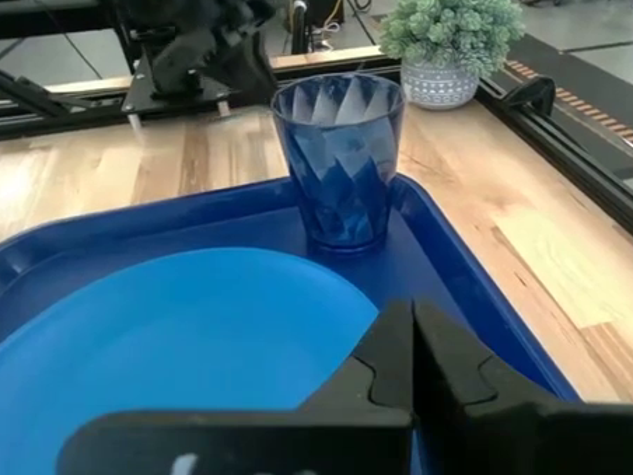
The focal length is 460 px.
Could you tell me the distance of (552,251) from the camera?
1.080ft

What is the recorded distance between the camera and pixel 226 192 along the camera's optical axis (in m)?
0.391

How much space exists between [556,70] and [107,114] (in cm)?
270.0

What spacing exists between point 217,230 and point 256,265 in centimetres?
8.7

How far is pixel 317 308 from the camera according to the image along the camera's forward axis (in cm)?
28.8

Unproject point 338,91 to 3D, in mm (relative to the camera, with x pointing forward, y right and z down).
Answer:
(331, 16, -105)

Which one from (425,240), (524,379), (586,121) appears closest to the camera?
(524,379)

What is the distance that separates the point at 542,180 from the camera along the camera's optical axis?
15.78 inches

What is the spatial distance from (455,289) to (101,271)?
26.3cm

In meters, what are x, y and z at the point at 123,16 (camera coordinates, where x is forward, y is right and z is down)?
(0.527, -0.211, -0.244)

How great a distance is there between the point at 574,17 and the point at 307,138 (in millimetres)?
3874

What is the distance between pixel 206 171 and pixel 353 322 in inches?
10.16

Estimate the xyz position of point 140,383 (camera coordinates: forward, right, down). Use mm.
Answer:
(273, -102, 85)

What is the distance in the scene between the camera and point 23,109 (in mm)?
566

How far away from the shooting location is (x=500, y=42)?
0.462 m

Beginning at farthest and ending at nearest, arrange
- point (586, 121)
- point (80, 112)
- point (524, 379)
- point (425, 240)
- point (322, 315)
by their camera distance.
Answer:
1. point (586, 121)
2. point (80, 112)
3. point (425, 240)
4. point (322, 315)
5. point (524, 379)

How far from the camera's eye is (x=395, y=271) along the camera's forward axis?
330mm

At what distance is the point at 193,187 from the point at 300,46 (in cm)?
103.5

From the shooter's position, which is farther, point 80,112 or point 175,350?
point 80,112

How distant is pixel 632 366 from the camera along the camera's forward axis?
0.818 ft

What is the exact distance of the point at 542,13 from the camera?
3.361 meters

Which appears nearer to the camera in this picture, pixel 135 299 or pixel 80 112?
pixel 135 299

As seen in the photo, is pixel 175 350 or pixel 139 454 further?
pixel 175 350
